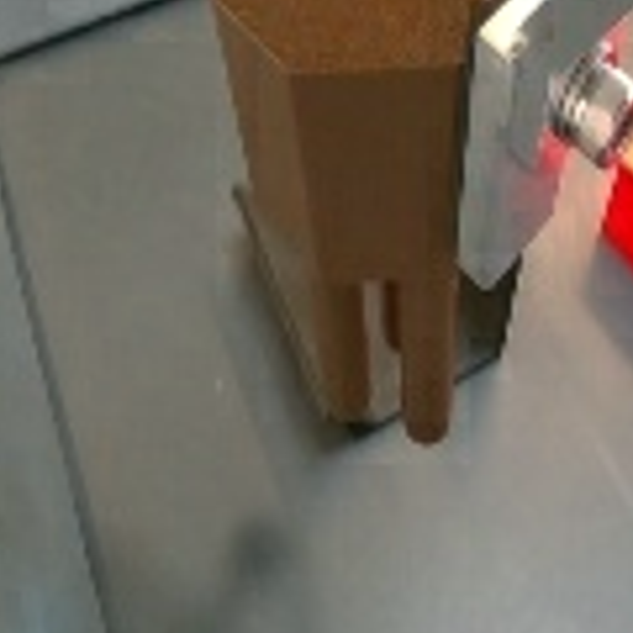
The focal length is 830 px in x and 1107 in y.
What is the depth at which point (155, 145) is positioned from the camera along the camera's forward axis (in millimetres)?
521

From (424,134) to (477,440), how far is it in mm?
321

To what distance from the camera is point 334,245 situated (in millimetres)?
134

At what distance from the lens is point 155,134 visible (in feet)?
1.722

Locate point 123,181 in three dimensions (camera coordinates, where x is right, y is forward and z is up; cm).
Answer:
(-11.7, 50.9, 6.2)

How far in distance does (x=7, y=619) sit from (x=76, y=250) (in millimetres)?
185

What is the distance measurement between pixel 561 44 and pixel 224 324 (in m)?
0.370

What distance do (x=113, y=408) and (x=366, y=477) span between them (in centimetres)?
13.6

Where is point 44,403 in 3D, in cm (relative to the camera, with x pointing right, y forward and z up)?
(-13.7, 42.7, -3.3)

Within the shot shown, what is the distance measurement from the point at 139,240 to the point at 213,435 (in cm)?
11.0

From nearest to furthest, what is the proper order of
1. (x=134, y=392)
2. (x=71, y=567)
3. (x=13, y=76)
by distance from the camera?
(x=71, y=567), (x=134, y=392), (x=13, y=76)

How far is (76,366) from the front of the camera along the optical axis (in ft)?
1.484

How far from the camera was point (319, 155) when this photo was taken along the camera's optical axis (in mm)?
121

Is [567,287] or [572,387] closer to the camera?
[572,387]

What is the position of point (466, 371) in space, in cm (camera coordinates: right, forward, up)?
(8.0, 43.5, -2.2)

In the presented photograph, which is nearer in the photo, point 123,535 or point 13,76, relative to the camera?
point 123,535

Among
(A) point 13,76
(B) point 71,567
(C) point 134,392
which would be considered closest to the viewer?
(B) point 71,567

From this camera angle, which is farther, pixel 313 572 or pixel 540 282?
pixel 540 282

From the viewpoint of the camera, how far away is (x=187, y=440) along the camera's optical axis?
0.429 m

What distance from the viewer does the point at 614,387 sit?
1.417ft

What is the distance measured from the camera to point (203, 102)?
536 millimetres

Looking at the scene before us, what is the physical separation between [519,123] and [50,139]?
46.8 centimetres

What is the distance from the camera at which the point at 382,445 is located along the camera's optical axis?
42.4 cm
